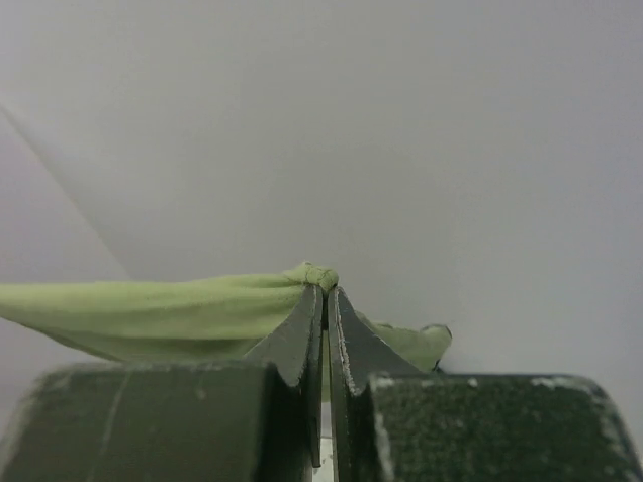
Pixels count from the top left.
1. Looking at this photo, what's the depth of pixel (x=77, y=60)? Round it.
~60 cm.
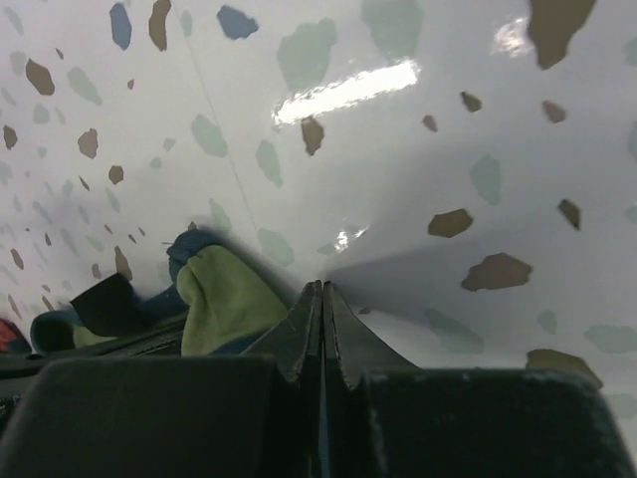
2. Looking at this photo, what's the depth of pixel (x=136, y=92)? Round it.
~16 cm.
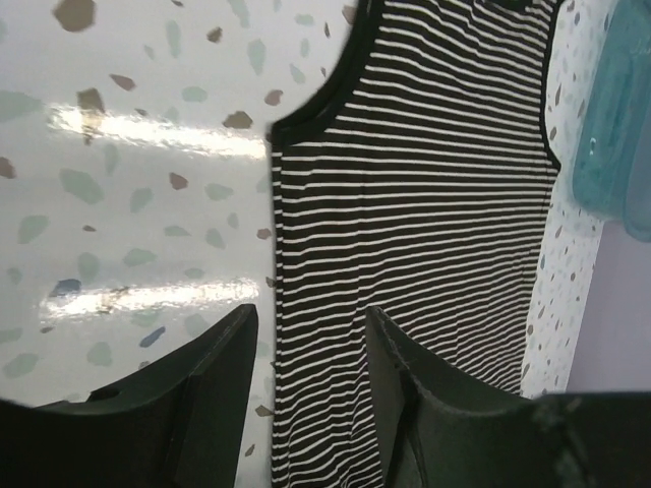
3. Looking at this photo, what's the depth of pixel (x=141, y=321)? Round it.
~23 cm.
